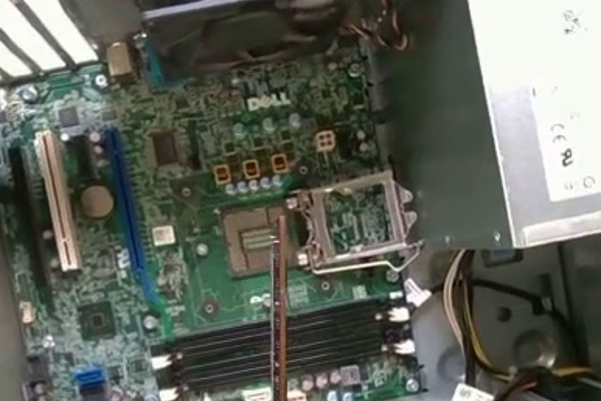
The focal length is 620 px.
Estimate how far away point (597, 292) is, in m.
0.360
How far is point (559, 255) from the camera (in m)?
0.402
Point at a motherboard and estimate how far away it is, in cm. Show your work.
Location: (143, 191)
Opposite edges: (12, 267), (404, 202)
Apparent size = sqrt((404 - 12)^2 + (267 - 202)^2) = 397 px
Actual size ≈ 24.6 cm
Depth = focal length * actual size / apparent size = 620 * 24.6 / 397 = 38.4 cm
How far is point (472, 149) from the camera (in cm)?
27.0
